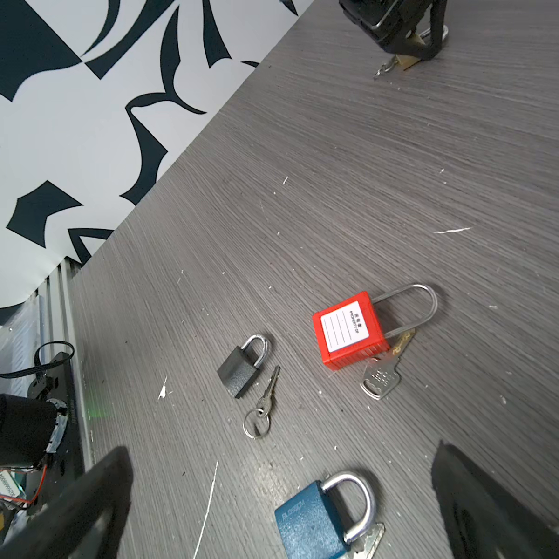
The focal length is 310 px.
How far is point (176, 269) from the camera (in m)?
0.39
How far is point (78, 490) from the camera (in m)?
0.07
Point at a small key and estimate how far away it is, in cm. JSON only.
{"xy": [381, 381], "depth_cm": 21.4}
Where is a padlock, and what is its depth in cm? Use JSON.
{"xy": [310, 522], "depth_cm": 18.8}
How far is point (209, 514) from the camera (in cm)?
23.7
